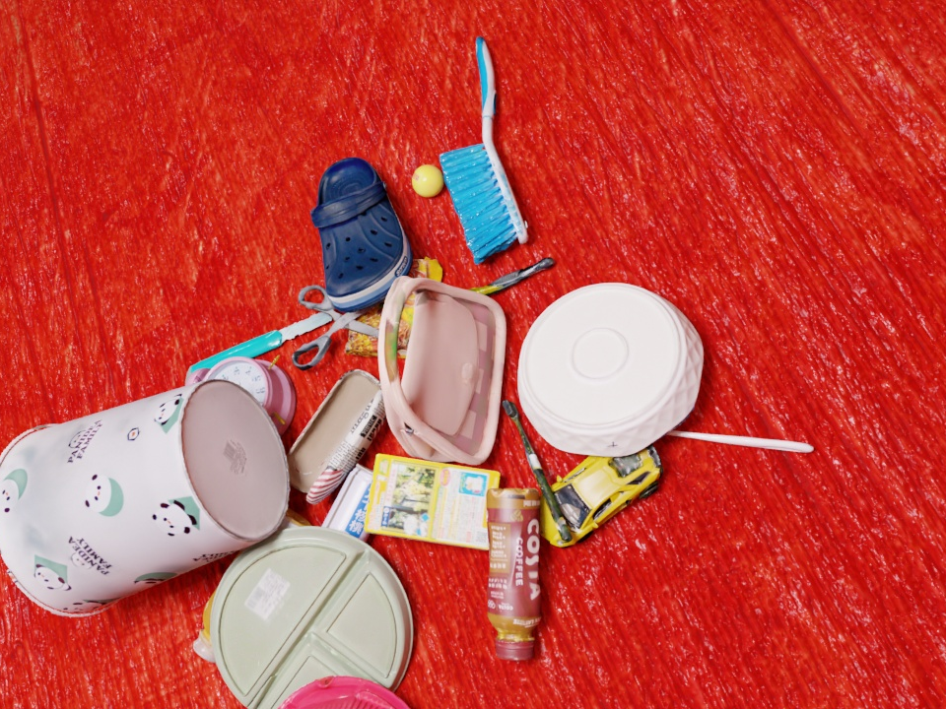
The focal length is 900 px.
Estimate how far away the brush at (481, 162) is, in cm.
112.2
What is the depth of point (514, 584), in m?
0.92
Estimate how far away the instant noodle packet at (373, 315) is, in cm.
110.2
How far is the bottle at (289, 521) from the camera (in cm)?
104.7
